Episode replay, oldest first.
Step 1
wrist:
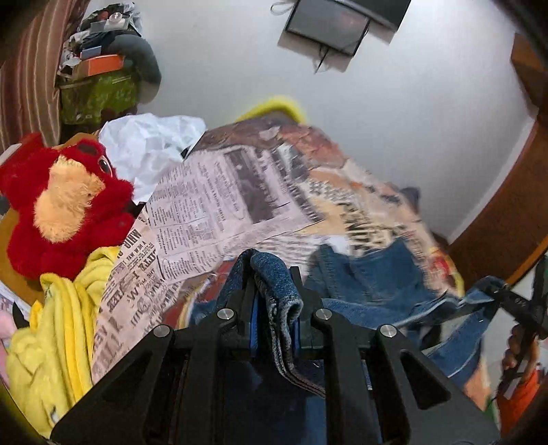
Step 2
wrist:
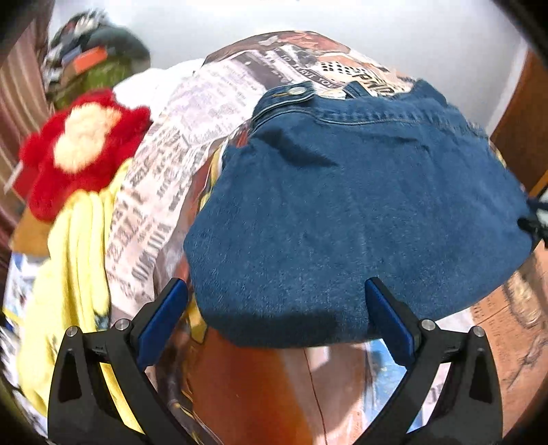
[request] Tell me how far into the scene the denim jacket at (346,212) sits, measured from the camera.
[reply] From the viewpoint of this photo, the denim jacket at (346,212) is 140 millimetres away.
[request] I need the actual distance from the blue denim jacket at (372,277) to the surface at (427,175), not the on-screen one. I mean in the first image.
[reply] The distance from the blue denim jacket at (372,277) to the surface at (427,175) is 1592 millimetres.
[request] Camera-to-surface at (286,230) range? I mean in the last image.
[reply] Along the camera's viewing axis, the surface at (286,230) is 131 millimetres out.
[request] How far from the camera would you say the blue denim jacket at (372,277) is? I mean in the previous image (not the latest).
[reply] Along the camera's viewing axis, the blue denim jacket at (372,277) is 285 millimetres out.
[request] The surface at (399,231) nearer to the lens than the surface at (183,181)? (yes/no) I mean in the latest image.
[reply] Yes.
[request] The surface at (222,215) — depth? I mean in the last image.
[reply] The camera depth at the surface at (222,215) is 130 millimetres.
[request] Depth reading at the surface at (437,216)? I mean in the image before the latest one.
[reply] The distance between the camera and the surface at (437,216) comes out to 1611 millimetres.
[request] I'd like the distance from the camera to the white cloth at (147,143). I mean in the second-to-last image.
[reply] The white cloth at (147,143) sits 457 millimetres from the camera.
